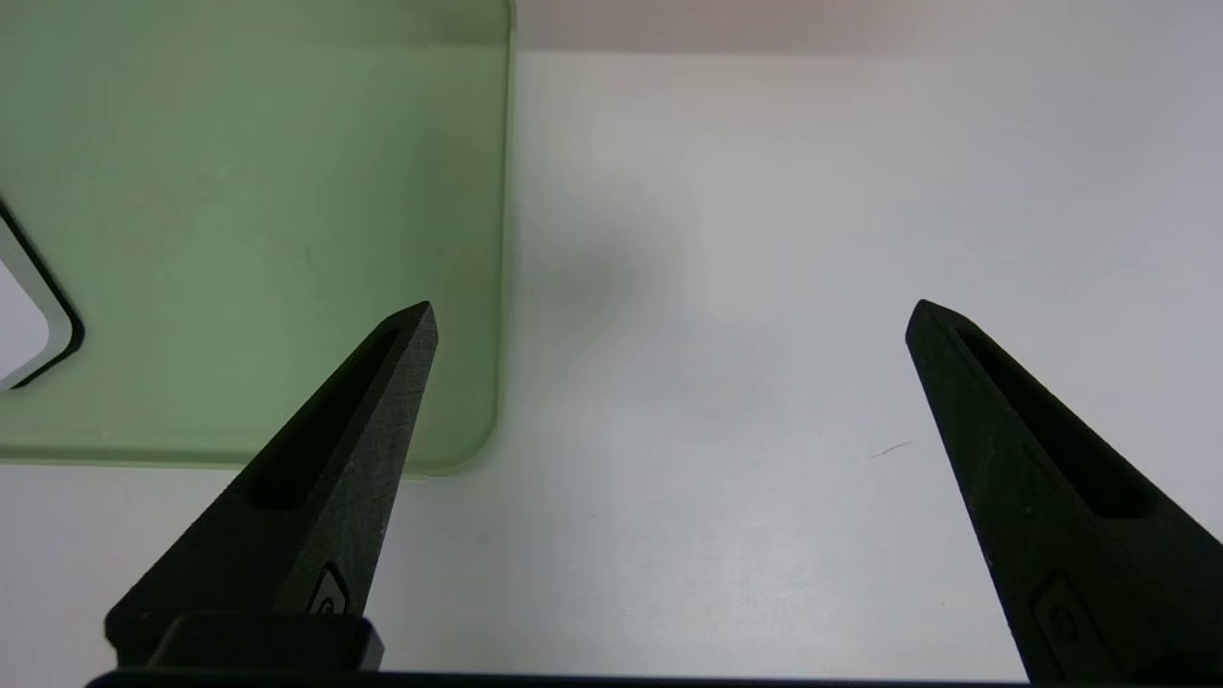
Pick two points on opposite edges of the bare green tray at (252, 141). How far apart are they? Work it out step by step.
True size ≈ 25.2 cm
Edge pixels: (29, 237), (502, 237)
Size in pixels = 502 − 29 = 473 px
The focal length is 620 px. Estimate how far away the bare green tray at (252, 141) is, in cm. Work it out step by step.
Distance = focal length × true size / size in pixels = 620 × 25.2 / 473 = 33.0 cm
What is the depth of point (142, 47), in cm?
33.1
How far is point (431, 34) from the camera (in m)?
0.33
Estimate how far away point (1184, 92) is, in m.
0.33
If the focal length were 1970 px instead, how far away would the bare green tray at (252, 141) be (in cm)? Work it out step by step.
Distance = focal length × true size / size in pixels = 1970 × 25.2 / 473 = 105.0 cm
